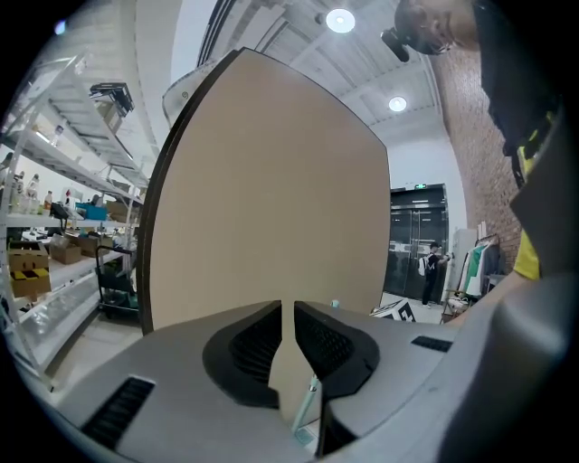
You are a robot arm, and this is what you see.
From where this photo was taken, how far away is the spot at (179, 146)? ~21 centimetres
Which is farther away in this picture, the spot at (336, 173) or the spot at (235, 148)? the spot at (336, 173)
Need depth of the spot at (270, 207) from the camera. ~30 centimetres
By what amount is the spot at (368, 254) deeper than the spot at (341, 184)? ~8 centimetres
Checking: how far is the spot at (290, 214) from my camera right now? ~33 centimetres
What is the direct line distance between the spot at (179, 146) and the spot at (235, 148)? ~12 centimetres
